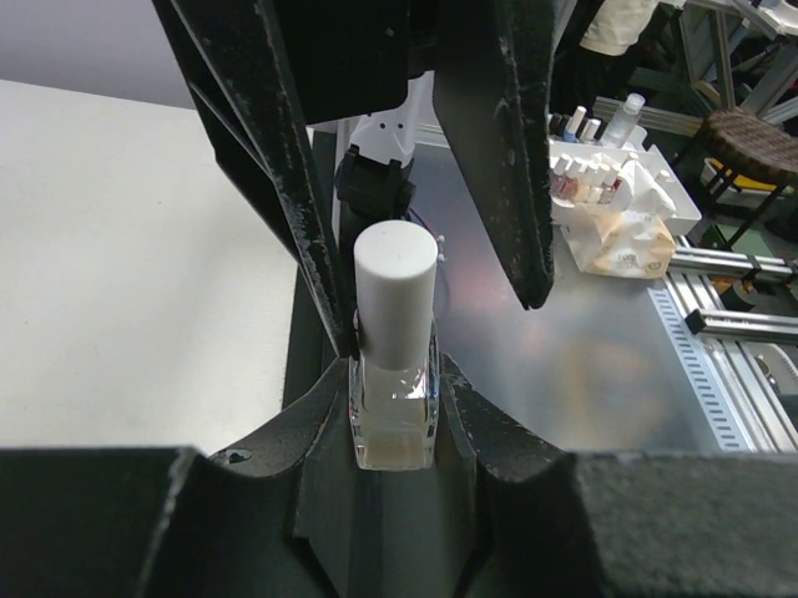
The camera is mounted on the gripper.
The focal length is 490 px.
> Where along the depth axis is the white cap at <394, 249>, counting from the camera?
9.7cm or so.
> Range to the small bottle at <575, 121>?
Roughly 84.5cm.
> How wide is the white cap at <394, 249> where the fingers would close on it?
About 1.6cm across.
